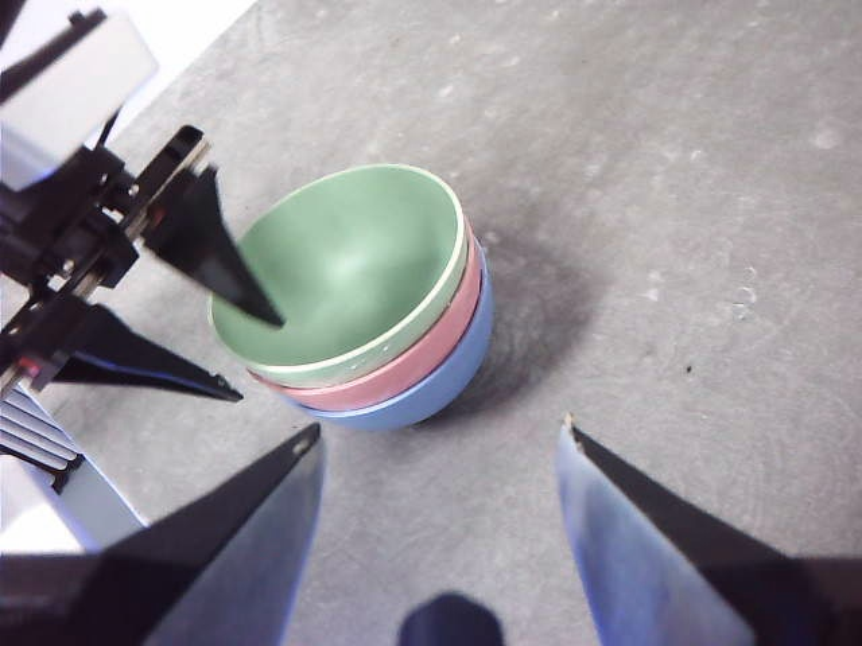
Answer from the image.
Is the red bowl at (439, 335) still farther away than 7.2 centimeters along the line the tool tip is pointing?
yes
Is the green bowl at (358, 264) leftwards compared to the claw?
yes
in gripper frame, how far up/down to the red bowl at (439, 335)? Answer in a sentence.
Shift 4.1 centimeters down.
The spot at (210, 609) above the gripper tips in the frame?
No.
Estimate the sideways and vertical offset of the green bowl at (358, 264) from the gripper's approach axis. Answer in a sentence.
You'd move 5.4 centimeters left and 3.7 centimeters down.
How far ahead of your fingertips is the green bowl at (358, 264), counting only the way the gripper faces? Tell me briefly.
Looks like 26.9 centimeters.
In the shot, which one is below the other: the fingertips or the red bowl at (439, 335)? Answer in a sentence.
In the shot, the fingertips are below the red bowl at (439, 335).
